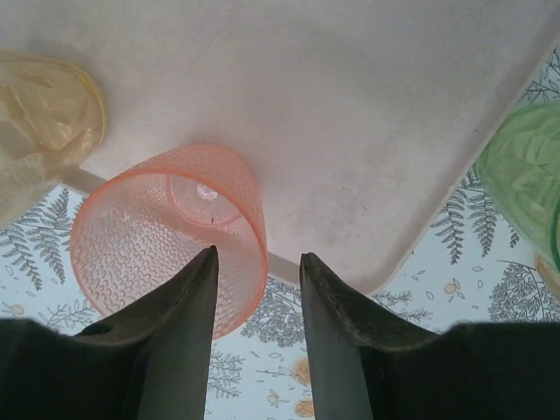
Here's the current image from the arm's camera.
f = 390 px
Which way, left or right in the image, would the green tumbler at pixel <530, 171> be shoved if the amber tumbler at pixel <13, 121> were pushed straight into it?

Right.

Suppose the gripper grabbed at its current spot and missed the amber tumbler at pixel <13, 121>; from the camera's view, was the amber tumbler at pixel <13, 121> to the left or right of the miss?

Left.

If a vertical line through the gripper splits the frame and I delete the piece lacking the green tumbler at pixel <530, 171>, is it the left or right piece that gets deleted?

Left.

